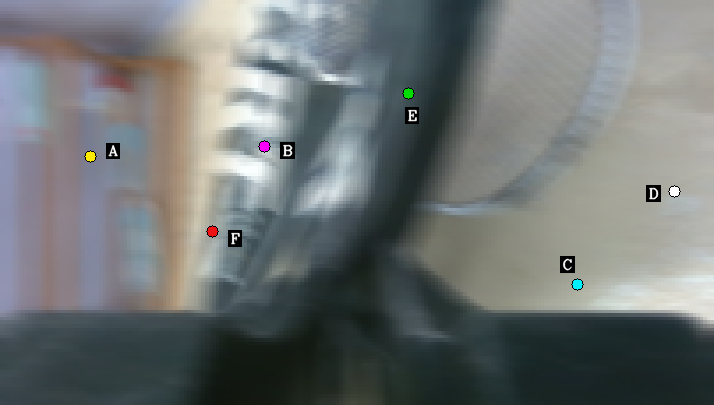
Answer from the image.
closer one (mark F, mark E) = Mark E.
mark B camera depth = 21 inches.
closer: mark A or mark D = Mark D.
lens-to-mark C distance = 13 inches.
